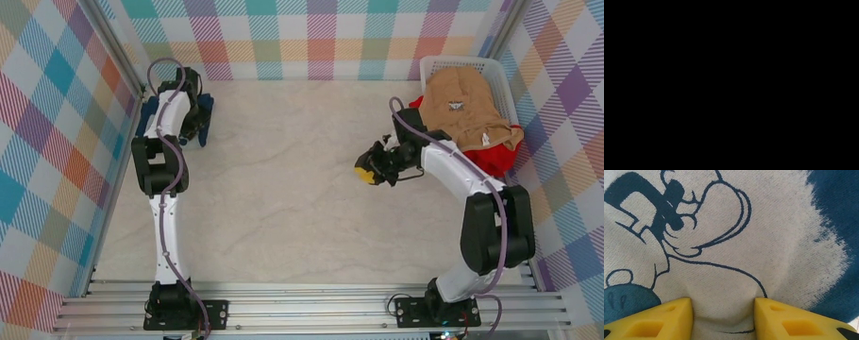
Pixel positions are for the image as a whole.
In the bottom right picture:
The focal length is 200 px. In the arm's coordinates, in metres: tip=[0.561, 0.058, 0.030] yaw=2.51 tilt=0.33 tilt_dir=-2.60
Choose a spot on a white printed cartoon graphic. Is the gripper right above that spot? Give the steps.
White printed cartoon graphic: pixel (714, 217)
Spot straight below the gripper: (722, 308)
Error right in the picture: about -0.004 m
Error up in the picture: about 0.044 m
Picture right, in the arm's axes = (cos(yaw), sin(yaw)) = (cos(2.51), sin(2.51)) = (-0.807, 0.590)
Picture up, in the arm's axes = (-sin(yaw), cos(yaw)) = (-0.590, -0.807)
Move = error right * picture right + error up * picture up = -0.004 * (-0.807, 0.590) + 0.044 * (-0.590, -0.807) = (-0.023, -0.038) m
Goal = tip + move = (0.561, 0.058) + (-0.023, -0.038) = (0.538, 0.020) m
Length of the move = sqrt((-0.023)^2 + (-0.038)^2) = 0.044 m
Lined up (within 0.02 m)? 0.044 >= 0.02, so no
